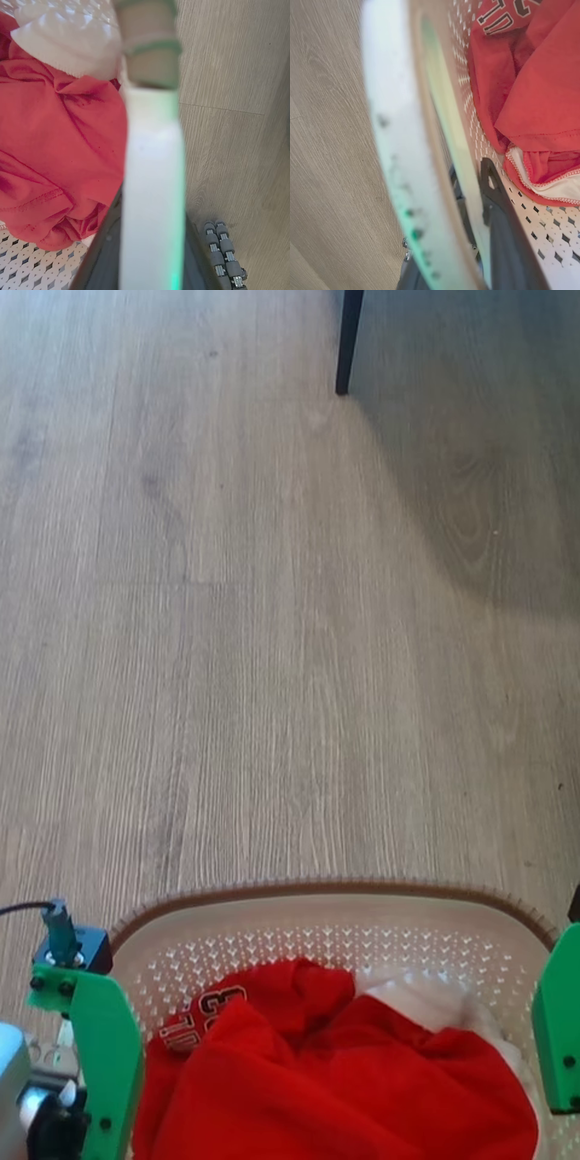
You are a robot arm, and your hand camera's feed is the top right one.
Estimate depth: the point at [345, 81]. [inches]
15.2in
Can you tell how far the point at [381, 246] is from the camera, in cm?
52.3cm
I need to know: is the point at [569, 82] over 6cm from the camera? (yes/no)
yes
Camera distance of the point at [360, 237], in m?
0.518m
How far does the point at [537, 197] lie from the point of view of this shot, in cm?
15.5cm
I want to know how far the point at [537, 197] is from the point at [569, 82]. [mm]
99mm
